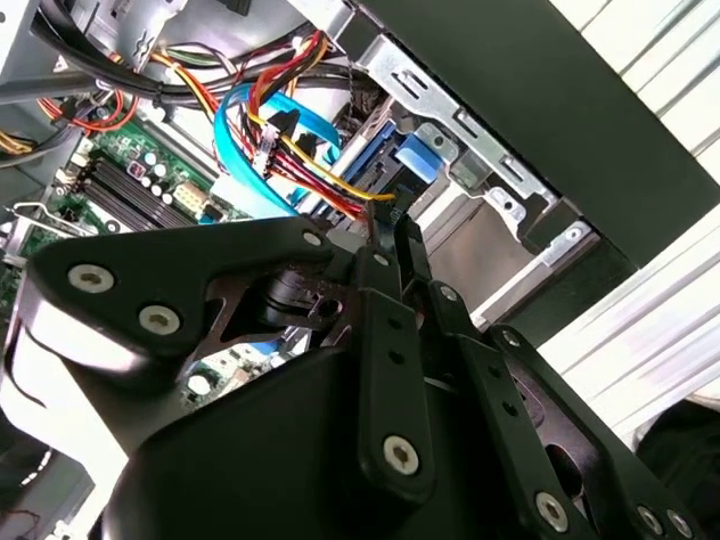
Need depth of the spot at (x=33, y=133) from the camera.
It's about 33cm away.
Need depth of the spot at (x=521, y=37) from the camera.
It's about 13cm away.
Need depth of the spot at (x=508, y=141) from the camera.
It's about 15cm away.
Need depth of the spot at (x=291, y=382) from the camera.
It's about 8cm away.
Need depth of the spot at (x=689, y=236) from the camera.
It's about 33cm away.
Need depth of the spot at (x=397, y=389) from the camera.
It's about 8cm away.
